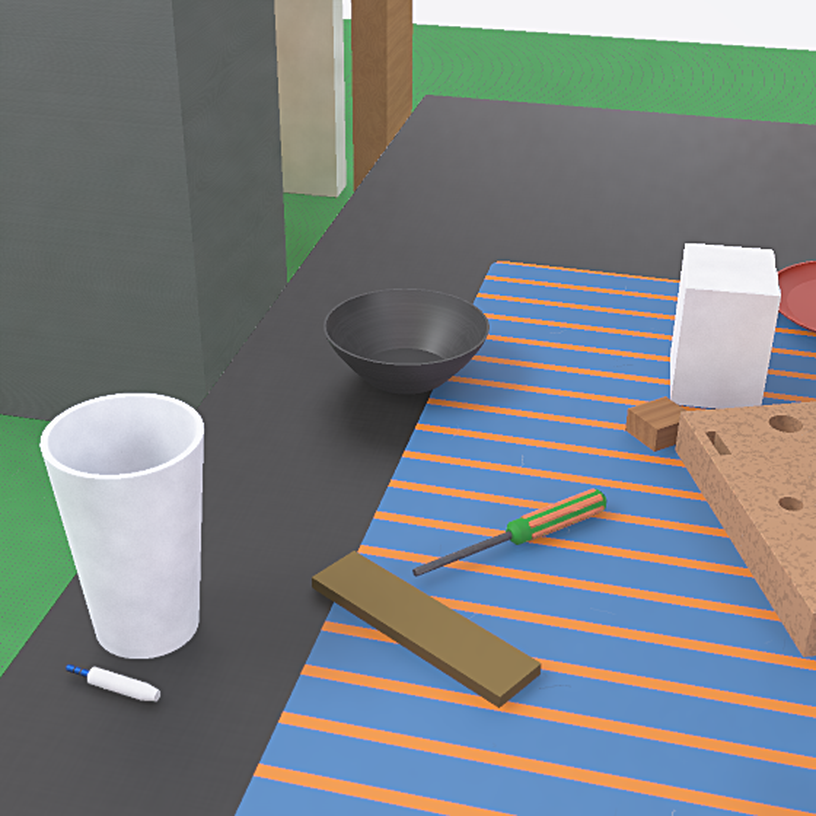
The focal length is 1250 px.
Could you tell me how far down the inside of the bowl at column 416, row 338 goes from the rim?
3.4 cm
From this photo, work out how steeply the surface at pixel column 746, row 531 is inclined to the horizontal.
90°
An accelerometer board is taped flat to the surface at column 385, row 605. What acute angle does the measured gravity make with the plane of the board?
90°
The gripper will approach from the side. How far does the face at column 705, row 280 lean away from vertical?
89°
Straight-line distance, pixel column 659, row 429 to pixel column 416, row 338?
19.6 cm
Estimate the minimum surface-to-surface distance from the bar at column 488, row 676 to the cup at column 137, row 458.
5.9 cm
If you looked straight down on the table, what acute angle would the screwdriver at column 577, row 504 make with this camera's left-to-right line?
32°
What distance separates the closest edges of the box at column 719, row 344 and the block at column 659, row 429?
1.8 cm
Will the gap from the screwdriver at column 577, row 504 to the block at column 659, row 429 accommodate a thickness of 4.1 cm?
yes
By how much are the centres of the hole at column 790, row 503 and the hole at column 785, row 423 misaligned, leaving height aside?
8.4 cm
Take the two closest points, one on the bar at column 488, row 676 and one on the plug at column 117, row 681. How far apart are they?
10.4 cm
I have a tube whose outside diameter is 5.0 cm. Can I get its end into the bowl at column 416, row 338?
yes
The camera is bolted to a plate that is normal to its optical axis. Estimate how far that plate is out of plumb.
31°
